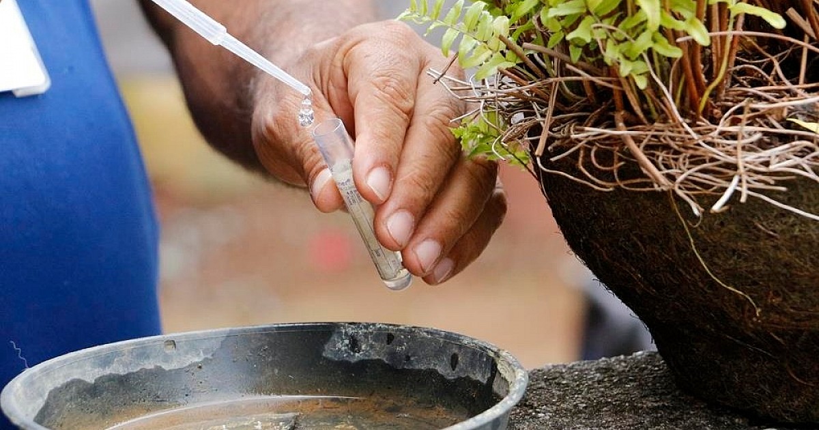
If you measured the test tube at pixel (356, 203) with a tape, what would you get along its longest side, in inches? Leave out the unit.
2.8
